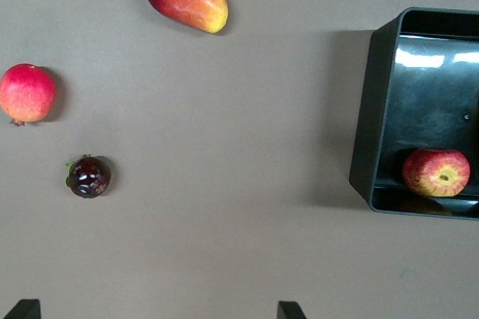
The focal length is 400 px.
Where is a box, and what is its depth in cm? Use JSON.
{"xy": [436, 63], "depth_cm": 54.9}
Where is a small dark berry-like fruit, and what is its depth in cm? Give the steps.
Pixel: (90, 176)
Edge pixels: (67, 176), (110, 176)
Apparent size = 110 − 67 = 43 px
True size ≈ 6.1 cm
Depth = focal length × true size / apparent size = 400 × 6.1 / 43 = 56.7 cm
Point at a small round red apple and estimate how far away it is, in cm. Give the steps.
Pixel: (434, 171)
Edge pixels: (434, 196), (438, 149)
Apparent size = √((438 − 434)² + (196 − 149)²) = 47 px
True size ≈ 6.3 cm
Depth = focal length × true size / apparent size = 400 × 6.3 / 47 = 53.6 cm
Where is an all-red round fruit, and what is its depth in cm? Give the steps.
Pixel: (26, 91)
Edge pixels: (9, 68), (44, 117)
Apparent size = √((44 − 9)² + (117 − 68)²) = 60 px
True size ≈ 7.6 cm
Depth = focal length × true size / apparent size = 400 × 7.6 / 60 = 50.7 cm
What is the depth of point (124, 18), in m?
0.562
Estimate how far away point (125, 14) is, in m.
0.561
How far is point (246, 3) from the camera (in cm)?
54.9
